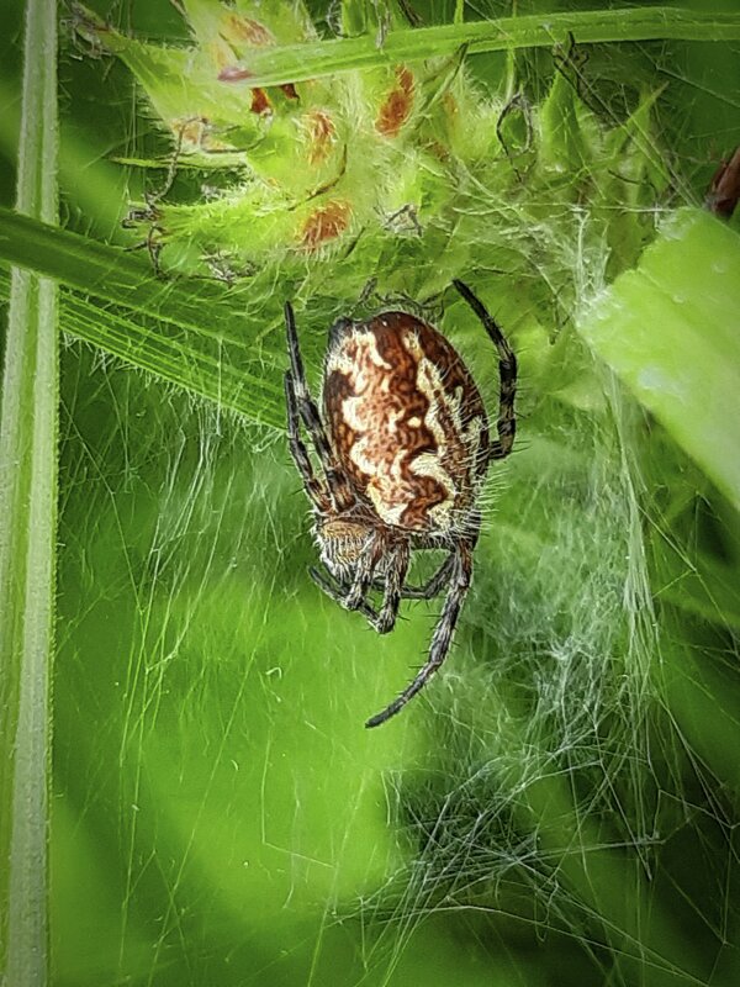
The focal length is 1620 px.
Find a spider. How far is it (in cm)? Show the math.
Location: (396, 463)
Edges: (392, 311), (396, 711)
Span in pixels = sqrt((396 - 392)^2 + (711 - 311)^2) = 400 px
Actual span: about 1.9 cm
Distance from the camera = focal length * actual span / span in pixels = 1620 * 1.9 / 400 = 7.7 cm
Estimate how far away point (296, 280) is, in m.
0.076
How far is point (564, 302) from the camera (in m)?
0.080
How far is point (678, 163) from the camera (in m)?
0.082
